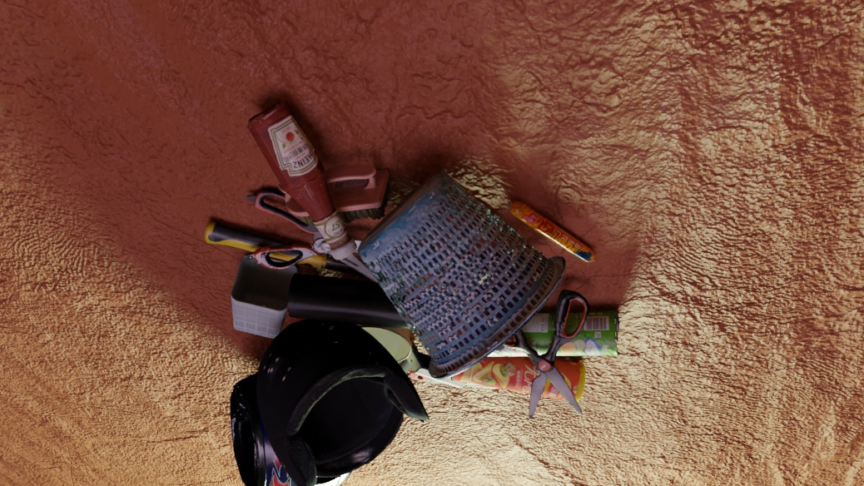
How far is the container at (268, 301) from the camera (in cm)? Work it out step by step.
Opposite edges: (254, 258), (236, 329)
Actual size across the line of sight ≈ 11.7 cm
Apparent size = √((254 - 236)² + (329 - 258)²) = 73 px
Focal length ≈ 760 px
Depth = focal length · actual size / apparent size = 760 · 11.7 / 73 = 121.8 cm
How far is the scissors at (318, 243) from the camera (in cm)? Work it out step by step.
Opposite edges: (252, 193), (374, 279)
Actual size across the line of sight ≈ 21.4 cm
Apparent size = √((374 - 252)² + (279 - 193)²) = 149 px
Depth = focal length · actual size / apparent size = 760 · 21.4 / 149 = 109.2 cm
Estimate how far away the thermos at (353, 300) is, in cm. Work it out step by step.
Opposite edges: (287, 309), (405, 321)
Actual size across the line of sight ≈ 17.6 cm
Apparent size = √((405 - 287)² + (321 - 309)²) = 119 px
Depth = focal length · actual size / apparent size = 760 · 17.6 / 119 = 112.4 cm
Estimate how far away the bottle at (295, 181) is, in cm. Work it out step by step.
Opposite edges: (265, 110), (347, 257)
Actual size across the line of sight ≈ 21.0 cm
Apparent size = √((347 - 265)² + (257 - 110)²) = 168 px
Depth = focal length · actual size / apparent size = 760 · 21.0 / 168 = 95.0 cm
